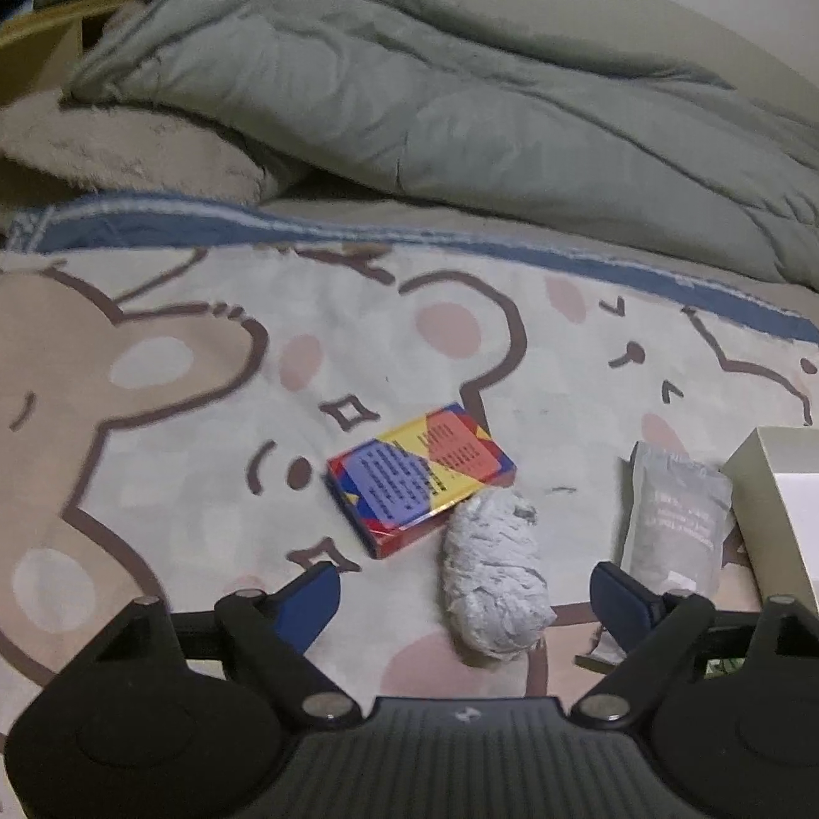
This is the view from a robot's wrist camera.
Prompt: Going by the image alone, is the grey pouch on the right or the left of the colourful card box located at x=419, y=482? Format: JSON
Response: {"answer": "right"}

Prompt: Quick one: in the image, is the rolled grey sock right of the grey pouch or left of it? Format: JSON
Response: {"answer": "left"}

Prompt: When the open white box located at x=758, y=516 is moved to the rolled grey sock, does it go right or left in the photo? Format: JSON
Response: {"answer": "left"}

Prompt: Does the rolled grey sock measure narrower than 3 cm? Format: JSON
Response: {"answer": false}

